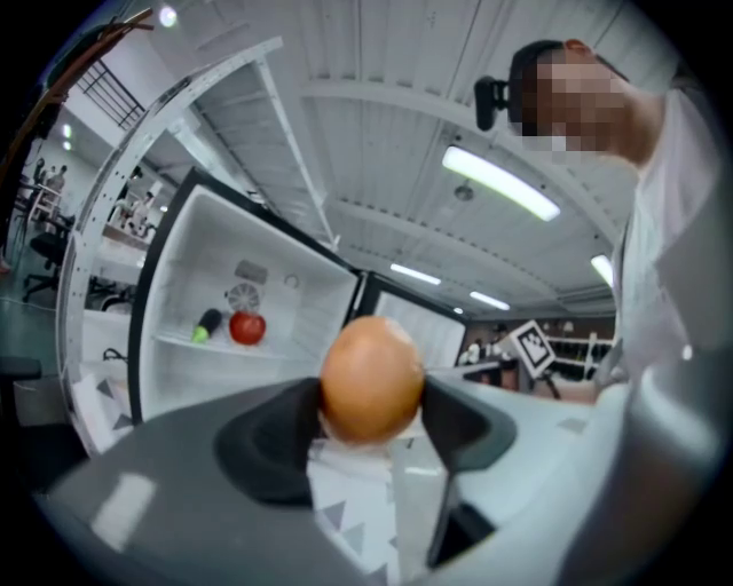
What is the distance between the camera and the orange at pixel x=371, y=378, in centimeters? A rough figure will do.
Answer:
7
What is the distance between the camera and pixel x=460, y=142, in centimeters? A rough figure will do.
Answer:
117
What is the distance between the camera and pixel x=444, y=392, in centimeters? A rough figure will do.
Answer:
7
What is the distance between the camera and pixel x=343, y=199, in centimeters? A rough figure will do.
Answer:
272
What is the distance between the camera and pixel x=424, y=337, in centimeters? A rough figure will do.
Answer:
48
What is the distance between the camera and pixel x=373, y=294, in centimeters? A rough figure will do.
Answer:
41
